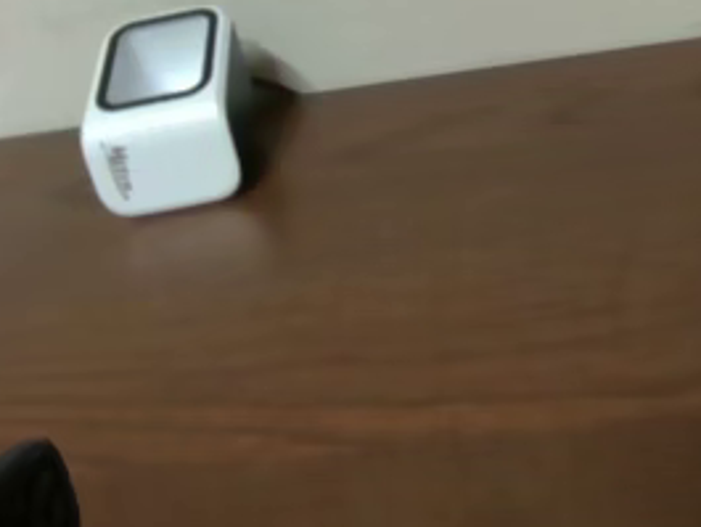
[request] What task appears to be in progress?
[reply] The task cannot be determined with certainty, as nothing is visibly being held or moved in this view.
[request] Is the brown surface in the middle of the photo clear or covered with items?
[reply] The brown surface in the middle of the photo is clear.
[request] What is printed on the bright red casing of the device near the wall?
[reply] The casing of the device is white rather than red, and it bears dark lettering that is too blurred to read with certainty.
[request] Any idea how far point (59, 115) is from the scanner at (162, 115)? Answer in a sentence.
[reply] The real-world distance between point (59, 115) and the scanner at (162, 115) is approximately 0.220 metres.
